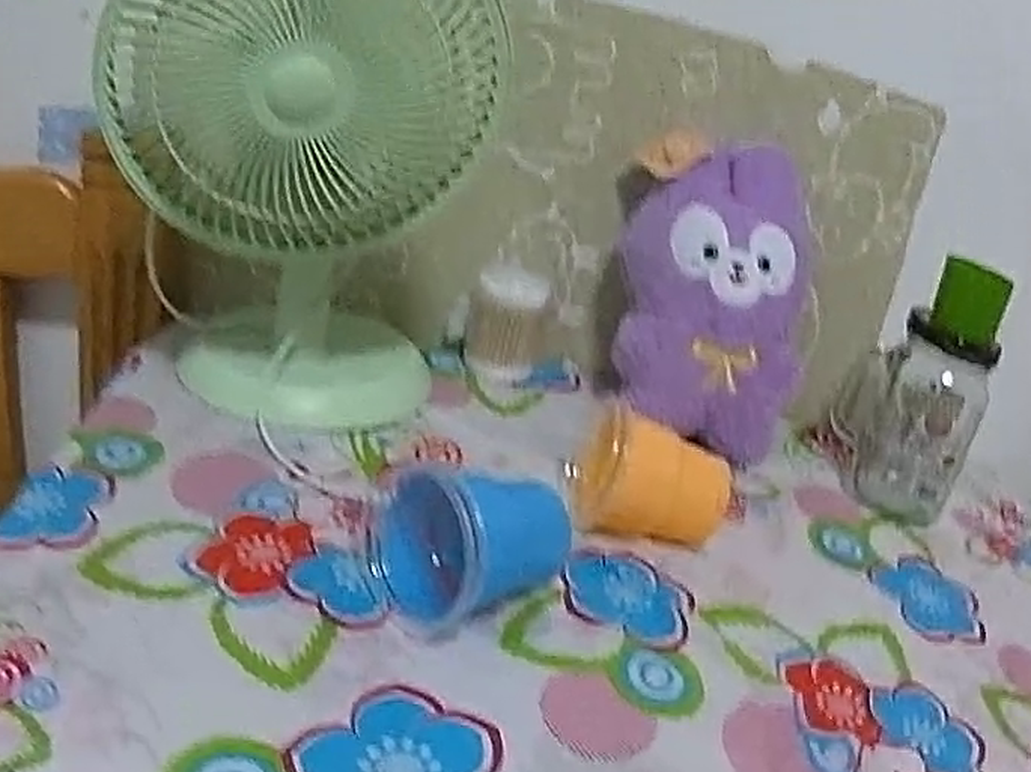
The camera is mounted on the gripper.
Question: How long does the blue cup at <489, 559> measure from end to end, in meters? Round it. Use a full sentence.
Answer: End to end, the blue cup at <489, 559> spans about 0.10 meters.

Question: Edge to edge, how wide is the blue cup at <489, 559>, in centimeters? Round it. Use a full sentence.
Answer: To grasp the blue cup at <489, 559>, the gripper must open about 7 centimeters.

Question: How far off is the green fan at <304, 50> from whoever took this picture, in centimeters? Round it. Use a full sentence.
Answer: The depth of the green fan at <304, 50> is 41 centimeters.

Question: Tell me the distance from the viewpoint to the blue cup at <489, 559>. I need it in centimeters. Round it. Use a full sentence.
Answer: The distance between the lens and the blue cup at <489, 559> is 40 centimeters.

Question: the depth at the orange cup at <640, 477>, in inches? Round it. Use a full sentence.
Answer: The orange cup at <640, 477> has a depth from the camera of 19 inches.

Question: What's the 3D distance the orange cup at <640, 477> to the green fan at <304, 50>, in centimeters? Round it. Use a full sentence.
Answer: The distance of the orange cup at <640, 477> from the green fan at <304, 50> is about 28 centimeters.

